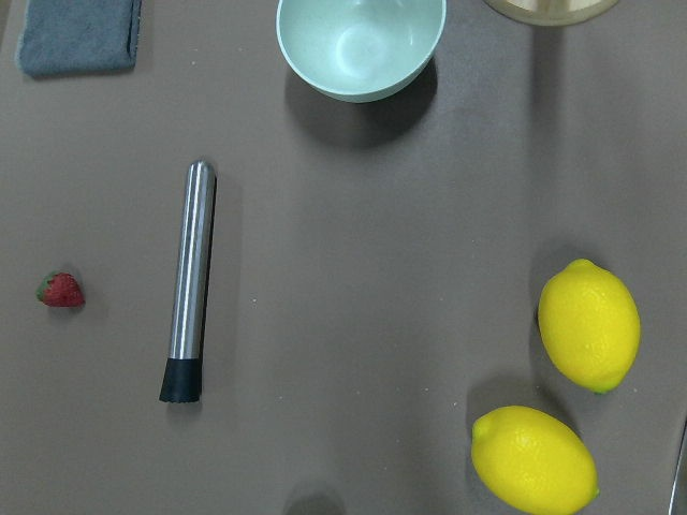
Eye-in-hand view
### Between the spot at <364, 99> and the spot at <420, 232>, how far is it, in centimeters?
11.7 cm

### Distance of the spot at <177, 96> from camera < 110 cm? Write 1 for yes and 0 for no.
1

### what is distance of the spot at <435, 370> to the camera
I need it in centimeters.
39.7 cm

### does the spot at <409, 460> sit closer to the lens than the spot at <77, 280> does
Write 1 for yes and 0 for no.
1

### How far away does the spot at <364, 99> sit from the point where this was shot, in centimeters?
39.4 cm

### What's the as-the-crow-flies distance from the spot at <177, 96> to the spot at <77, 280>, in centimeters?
19.5 cm

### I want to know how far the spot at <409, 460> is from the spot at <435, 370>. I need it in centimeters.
7.3 cm

